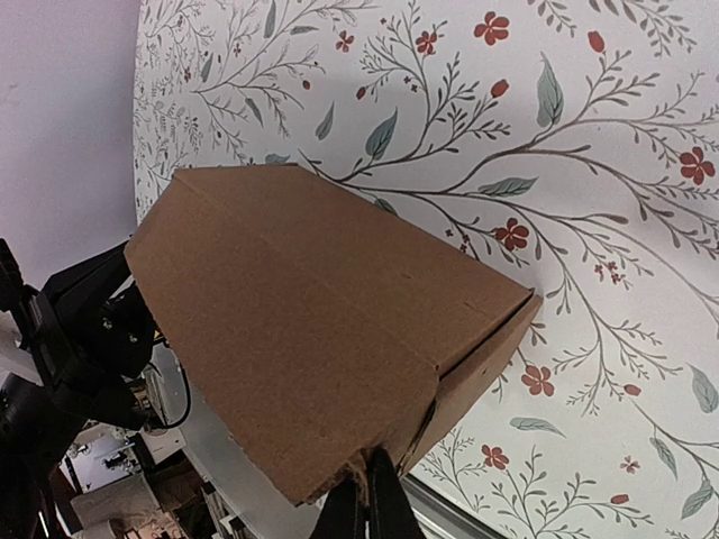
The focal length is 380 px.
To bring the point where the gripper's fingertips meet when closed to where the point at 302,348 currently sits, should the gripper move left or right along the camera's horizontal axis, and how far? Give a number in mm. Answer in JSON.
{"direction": "left", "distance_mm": 18}

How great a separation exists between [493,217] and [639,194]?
0.068 metres

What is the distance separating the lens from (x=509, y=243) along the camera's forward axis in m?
0.168

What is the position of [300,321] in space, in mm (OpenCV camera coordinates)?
(-18, 16, 114)

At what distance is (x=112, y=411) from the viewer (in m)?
0.161

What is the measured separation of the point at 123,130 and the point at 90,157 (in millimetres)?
71

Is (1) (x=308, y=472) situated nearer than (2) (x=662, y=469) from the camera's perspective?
Yes

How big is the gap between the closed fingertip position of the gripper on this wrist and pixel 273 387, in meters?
0.032

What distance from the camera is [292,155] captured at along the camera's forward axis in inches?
10.08

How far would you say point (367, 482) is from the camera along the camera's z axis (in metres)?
0.076

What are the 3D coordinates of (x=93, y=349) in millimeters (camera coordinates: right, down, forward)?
(-140, 43, 164)

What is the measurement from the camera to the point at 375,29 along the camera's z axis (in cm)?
18.5

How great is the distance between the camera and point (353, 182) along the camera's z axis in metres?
0.224

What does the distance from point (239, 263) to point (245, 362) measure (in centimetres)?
4.6

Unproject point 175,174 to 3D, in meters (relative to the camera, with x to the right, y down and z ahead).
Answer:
(-0.099, -0.050, 0.186)

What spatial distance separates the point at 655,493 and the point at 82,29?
0.809 m

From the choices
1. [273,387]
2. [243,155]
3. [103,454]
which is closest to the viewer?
[273,387]

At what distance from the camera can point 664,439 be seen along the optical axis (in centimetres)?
12.7

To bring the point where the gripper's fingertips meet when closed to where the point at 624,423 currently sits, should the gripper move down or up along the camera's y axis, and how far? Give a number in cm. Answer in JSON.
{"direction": "down", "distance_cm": 2.2}

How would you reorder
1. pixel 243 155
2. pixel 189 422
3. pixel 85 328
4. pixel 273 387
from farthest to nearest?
pixel 189 422 → pixel 243 155 → pixel 85 328 → pixel 273 387

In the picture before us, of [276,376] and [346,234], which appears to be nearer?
[276,376]

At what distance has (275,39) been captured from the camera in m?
0.241

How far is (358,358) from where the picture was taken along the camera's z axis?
0.103m

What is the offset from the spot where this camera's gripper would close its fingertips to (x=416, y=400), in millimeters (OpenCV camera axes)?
(13, -18, 1)

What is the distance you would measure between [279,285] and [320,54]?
0.546 ft

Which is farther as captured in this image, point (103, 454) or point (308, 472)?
point (103, 454)

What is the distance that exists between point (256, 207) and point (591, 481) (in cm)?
22.3
